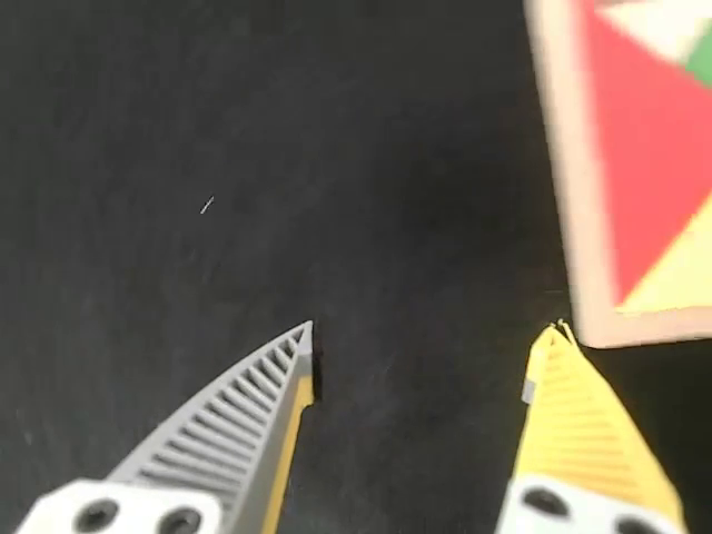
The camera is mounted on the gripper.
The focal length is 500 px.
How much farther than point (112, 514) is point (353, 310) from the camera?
10.1 cm
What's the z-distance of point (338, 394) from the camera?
17.7 cm
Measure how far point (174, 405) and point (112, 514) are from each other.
11.4 cm
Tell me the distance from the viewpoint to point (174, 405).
18.2 cm
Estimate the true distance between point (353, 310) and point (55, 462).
12.6 cm
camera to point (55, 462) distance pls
18.9 cm
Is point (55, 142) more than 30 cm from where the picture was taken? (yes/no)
No
